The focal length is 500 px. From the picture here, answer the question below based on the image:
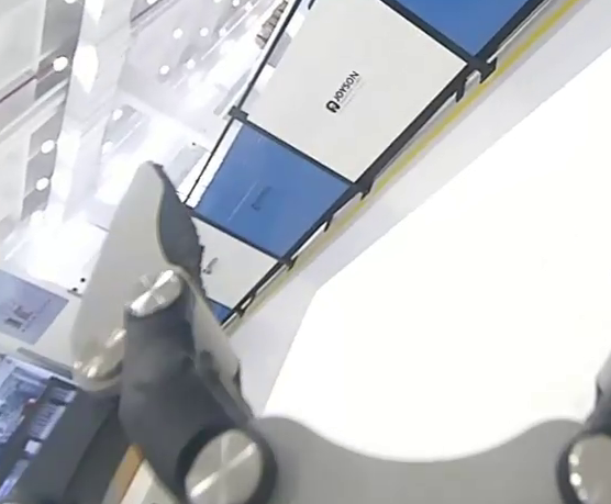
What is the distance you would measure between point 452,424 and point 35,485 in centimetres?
35.4

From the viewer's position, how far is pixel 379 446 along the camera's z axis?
19.40 inches

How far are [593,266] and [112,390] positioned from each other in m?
0.304

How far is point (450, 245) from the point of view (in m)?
0.534

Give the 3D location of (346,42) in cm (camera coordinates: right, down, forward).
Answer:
(17.9, -101.8, 230.7)

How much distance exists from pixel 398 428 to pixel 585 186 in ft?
0.880

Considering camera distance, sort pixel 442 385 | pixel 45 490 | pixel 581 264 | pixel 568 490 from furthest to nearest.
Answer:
pixel 442 385 > pixel 581 264 > pixel 45 490 > pixel 568 490

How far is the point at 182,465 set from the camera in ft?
0.256

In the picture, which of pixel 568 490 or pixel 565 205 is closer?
pixel 568 490

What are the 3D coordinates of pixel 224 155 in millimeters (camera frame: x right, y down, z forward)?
(-474, -622, 3285)

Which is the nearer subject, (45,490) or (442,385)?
(45,490)

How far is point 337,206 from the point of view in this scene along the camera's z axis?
3365 mm

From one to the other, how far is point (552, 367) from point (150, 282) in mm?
291

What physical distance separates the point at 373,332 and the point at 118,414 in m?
0.543

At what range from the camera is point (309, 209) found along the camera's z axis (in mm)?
3475

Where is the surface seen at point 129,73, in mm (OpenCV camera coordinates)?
(-1884, -2031, 5943)

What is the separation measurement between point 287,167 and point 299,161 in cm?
11.2

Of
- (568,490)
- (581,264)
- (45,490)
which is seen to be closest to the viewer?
(568,490)

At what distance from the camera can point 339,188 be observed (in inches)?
126.36

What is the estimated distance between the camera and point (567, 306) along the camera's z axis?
1.046 feet

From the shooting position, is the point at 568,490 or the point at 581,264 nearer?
the point at 568,490

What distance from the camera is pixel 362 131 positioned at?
2756 mm

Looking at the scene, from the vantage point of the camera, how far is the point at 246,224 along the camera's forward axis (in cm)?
383.0
